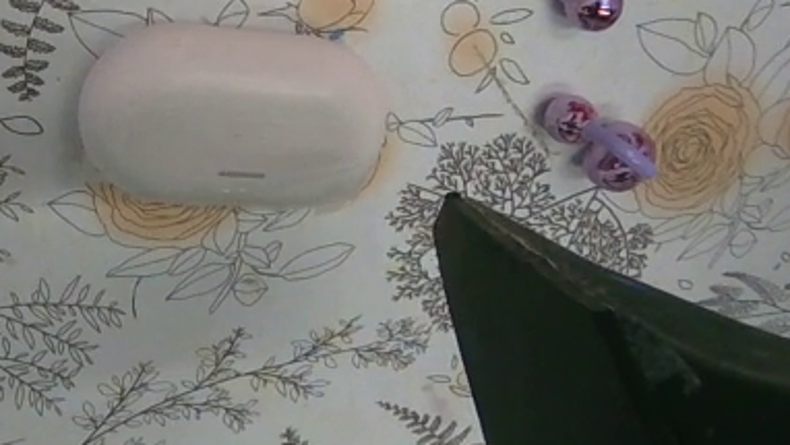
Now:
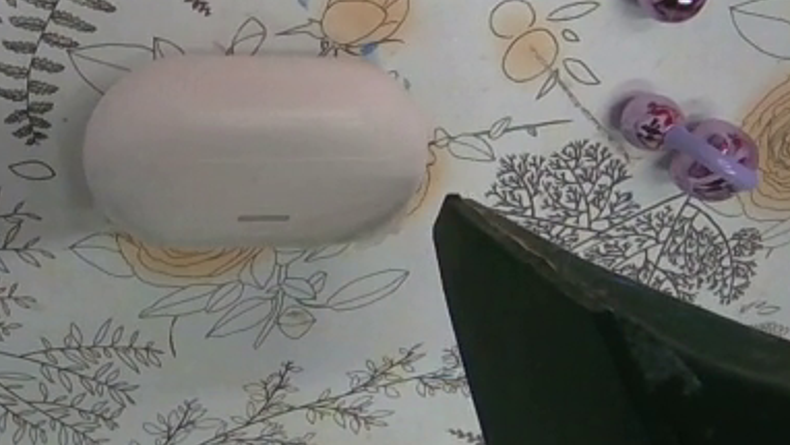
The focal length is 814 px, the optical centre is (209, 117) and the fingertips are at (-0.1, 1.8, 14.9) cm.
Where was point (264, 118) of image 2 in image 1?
[250, 82]
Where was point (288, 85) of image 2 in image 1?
[270, 58]
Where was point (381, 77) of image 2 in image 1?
[351, 59]
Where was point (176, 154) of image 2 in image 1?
[170, 109]
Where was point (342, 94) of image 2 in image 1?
[317, 70]
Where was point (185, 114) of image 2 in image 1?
[180, 73]
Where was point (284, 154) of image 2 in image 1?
[265, 116]
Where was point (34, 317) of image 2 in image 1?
[6, 271]
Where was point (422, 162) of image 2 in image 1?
[379, 141]
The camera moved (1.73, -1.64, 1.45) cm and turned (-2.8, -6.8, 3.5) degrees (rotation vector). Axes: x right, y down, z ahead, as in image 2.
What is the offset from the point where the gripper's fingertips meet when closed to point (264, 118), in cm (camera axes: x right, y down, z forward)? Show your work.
In image 1: (250, 82)
Lens distortion: small
Without the rotation = (250, 82) rotated by (2.8, 6.8, -3.5) degrees = (345, 36)
Parallax in y = 36 - 118 = -82 px
Pixels from centre = 36 - 117 = -81 px
Depth = (focal length × move down - pixels from centre × move ahead) / parallax = (814 × (-1.64) - (-81) × 1.45) / (-82) = (-1334.96 - (-117.45)) / (-82) = -1217.51 / (-82) = 14.8 cm
Right of the camera = (x - centre x) × depth / focal length = (264 - 209) × 14.8 / 814 = 1.0 cm
Down from the camera = (y - centre y) × depth / focal length = (118 - 117) × 14.8 / 814 = 0.0 cm
From the fingertips = (right, down, depth) - fingertips = (1.0, 0.0, 14.8) - (-0.1, 1.8, 14.9) = (1.1, -1.8, -0.1) cm
Between the fingers? maybe
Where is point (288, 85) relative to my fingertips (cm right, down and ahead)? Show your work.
In image 1: (270, 58)
Lens distortion: small
Without the rotation = (270, 58) rotated by (2.8, 6.8, -3.5) degrees = (364, 10)
Parallax in x = 364 - 288 = 76 px
Pixels from centre = 364 - 209 = 155 px
Depth = (focal length × move right - pixels from centre × move ahead) / parallax = (814 × 1.73 - 155 × 1.45) / 76 = (1408.22 - 224.75) / 76 = 1183.47 / 76 = 15.6 cm
Right of the camera = (x - centre x) × depth / focal length = (288 - 209) × 15.6 / 814 = 1.5 cm
Down from the camera = (y - centre y) × depth / focal length = (85 - 117) × 15.6 / 814 = -0.6 cm
From the fingertips = (right, down, depth) - fingertips = (1.5, -0.6, 15.6) - (-0.1, 1.8, 14.9) = (1.6, -2.4, 0.7) cm
Between the fingers? no
